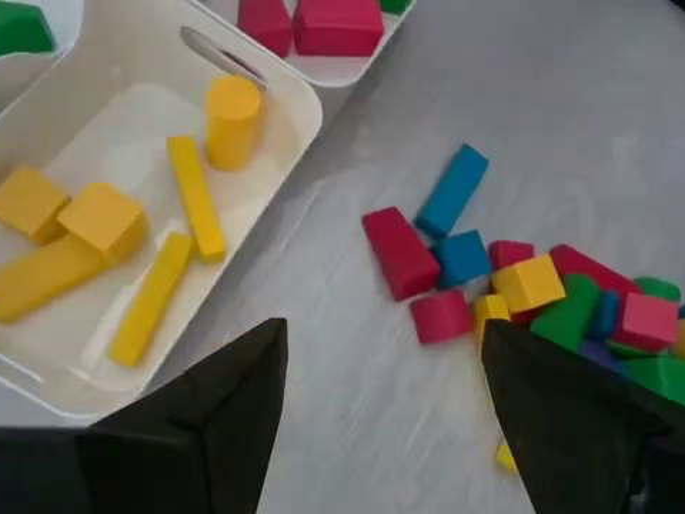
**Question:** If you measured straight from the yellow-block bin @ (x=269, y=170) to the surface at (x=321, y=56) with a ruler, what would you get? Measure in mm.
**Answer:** Approx. 106 millimeters.

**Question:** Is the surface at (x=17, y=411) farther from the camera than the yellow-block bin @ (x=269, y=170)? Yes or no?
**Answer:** No.

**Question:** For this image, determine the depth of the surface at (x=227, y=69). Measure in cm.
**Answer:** Approx. 26.5 centimeters.

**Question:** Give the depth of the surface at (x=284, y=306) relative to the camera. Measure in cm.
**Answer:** Approx. 29.5 centimeters.

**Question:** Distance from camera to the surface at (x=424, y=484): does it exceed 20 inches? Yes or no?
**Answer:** No.

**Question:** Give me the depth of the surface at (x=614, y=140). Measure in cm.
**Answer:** Approx. 41.9 centimeters.

